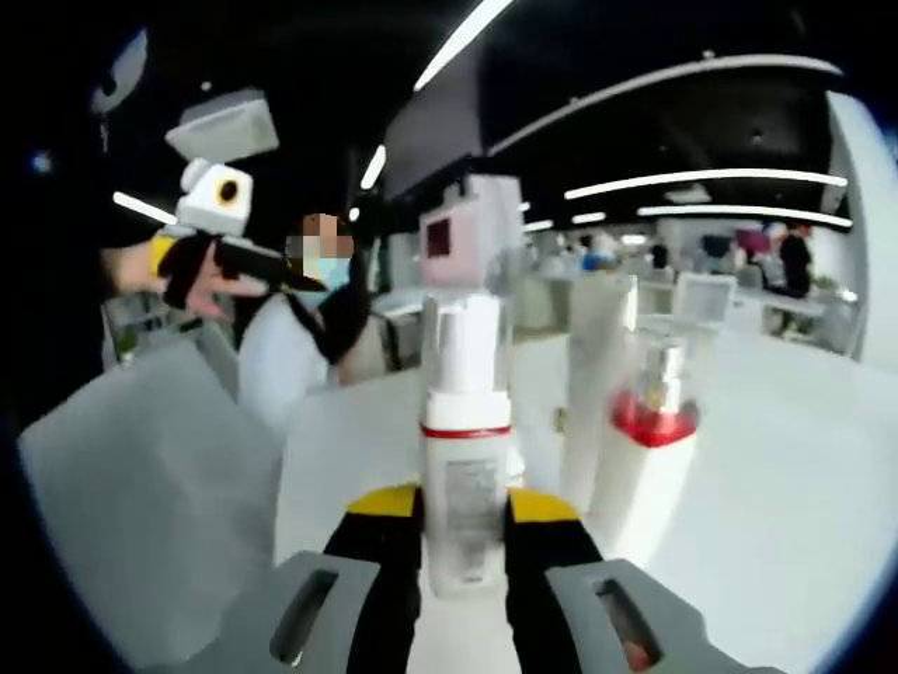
What's the actual width across the bigger white bottle at <466, 424>, in millimeters? From the image, the width of the bigger white bottle at <466, 424> is estimated at 26 millimeters.
